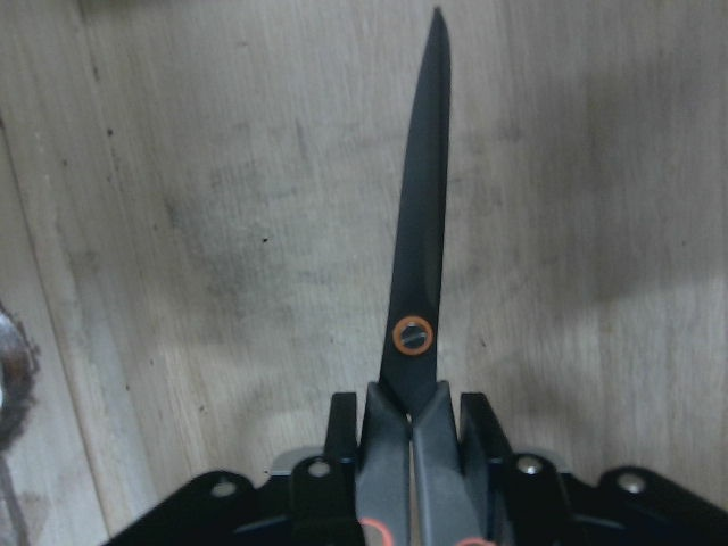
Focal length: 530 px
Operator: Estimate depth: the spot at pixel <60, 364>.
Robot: ~14.6 centimetres
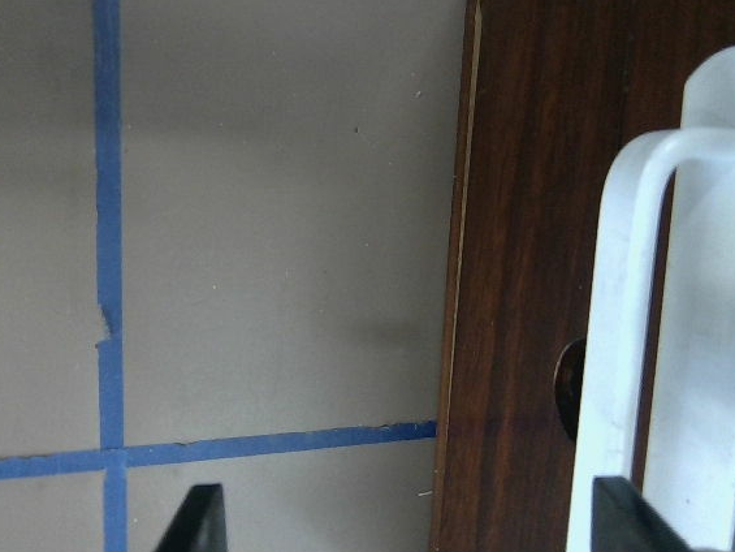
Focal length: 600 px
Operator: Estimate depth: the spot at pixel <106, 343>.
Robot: ~26.1 centimetres
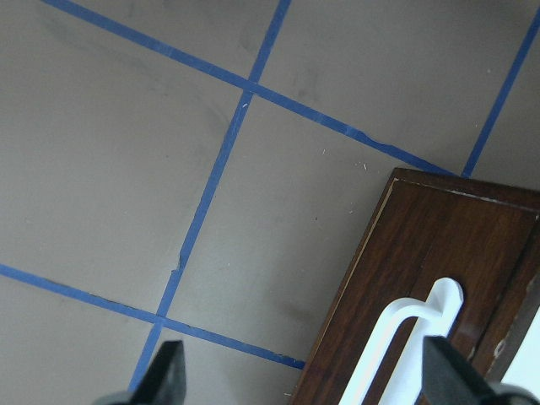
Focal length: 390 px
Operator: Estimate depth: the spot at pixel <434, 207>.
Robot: ~29.8 centimetres
